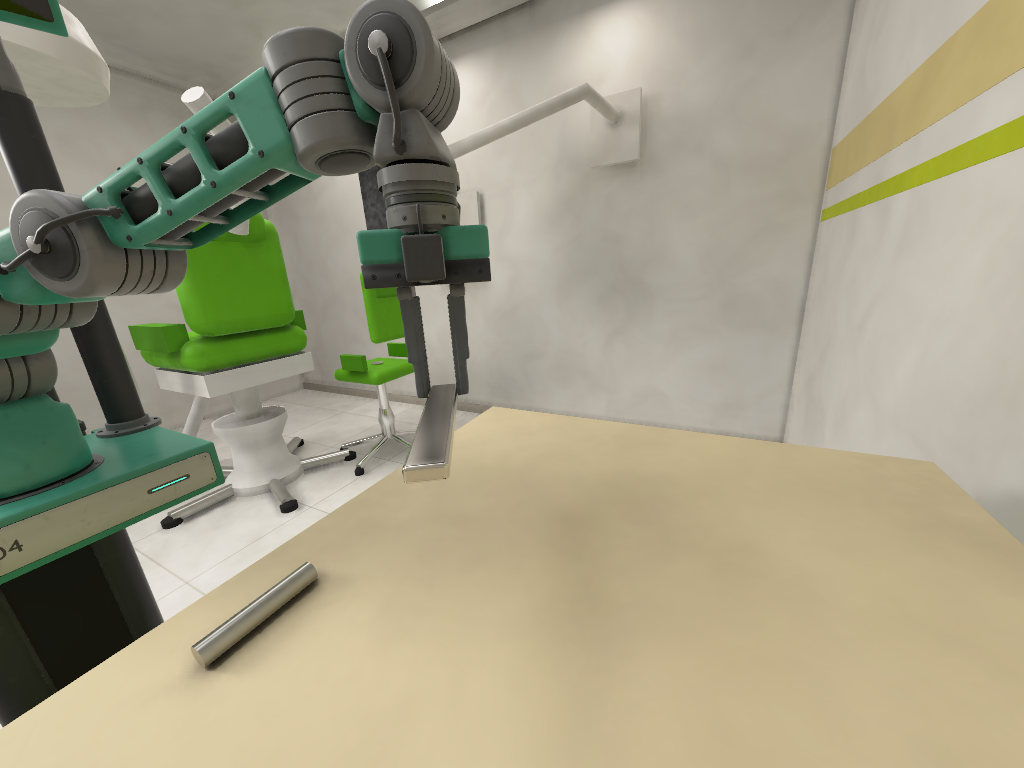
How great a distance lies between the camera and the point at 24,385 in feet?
1.63

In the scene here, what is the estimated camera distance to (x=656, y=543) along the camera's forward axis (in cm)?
48.0

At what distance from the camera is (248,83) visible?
29.5 cm

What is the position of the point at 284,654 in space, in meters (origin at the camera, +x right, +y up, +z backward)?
(-0.223, -0.265, -0.364)

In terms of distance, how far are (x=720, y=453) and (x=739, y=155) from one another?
86.91 inches

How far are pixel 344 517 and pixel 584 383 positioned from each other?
98.84 inches

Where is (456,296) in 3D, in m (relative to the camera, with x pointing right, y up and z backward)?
(-0.051, 0.081, -0.344)

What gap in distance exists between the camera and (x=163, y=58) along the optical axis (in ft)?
9.57

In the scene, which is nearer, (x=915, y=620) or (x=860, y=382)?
(x=915, y=620)

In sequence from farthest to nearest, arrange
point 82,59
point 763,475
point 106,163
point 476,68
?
point 106,163 > point 476,68 > point 82,59 > point 763,475

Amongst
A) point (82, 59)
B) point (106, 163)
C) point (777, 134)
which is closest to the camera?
point (82, 59)

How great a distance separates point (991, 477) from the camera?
0.70 meters

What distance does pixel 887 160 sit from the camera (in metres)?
1.26

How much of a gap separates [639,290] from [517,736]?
2597 mm

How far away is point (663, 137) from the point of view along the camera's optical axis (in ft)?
7.39

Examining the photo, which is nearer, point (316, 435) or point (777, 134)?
point (777, 134)

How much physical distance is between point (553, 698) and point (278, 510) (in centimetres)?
233.7

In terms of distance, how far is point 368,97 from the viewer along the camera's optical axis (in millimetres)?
281

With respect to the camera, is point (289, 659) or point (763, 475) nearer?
point (289, 659)

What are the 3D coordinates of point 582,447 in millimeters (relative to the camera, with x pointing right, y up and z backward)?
(142, -128, -750)

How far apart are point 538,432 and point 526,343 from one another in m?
2.28

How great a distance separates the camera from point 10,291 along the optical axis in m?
0.39

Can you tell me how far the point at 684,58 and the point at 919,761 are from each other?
9.468ft
